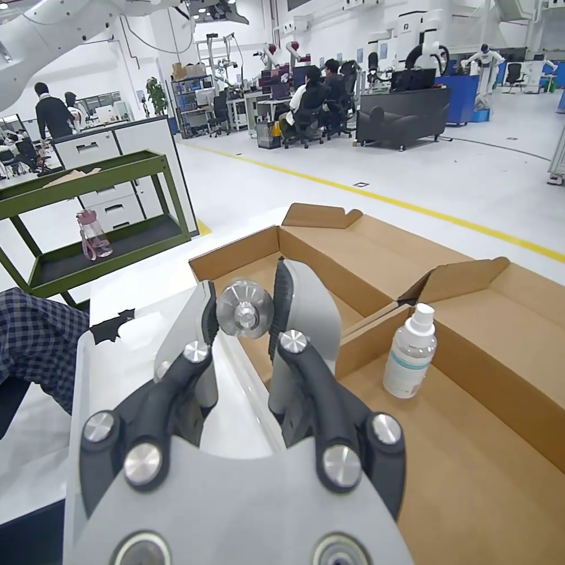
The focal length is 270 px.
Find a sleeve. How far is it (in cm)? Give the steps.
Location: (294, 104)
Endpoints: (292, 110), (302, 84)
Size in pixels = √((302 - 292)² + (110 - 84)²) = 28 px
Actual size ≈ 41.2 cm
Depth = focal length · actual size / size in pixels = 270 · 41.2 / 28 = 397.3 cm
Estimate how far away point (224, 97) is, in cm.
591.2
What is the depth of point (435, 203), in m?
1.975
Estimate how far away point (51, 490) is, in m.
0.514
